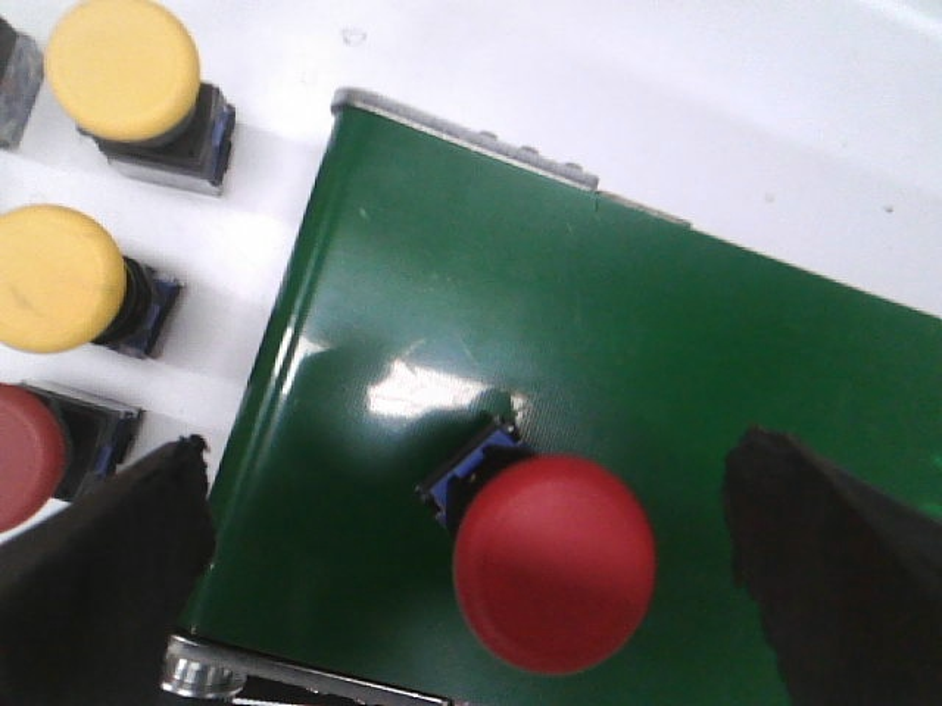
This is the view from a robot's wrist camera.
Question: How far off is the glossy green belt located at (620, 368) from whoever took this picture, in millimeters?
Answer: 214 mm

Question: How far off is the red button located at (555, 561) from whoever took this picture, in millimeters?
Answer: 142 mm

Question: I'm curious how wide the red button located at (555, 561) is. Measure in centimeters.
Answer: 4.1 cm

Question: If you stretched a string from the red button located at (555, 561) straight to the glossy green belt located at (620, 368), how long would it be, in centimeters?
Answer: 8.5 cm

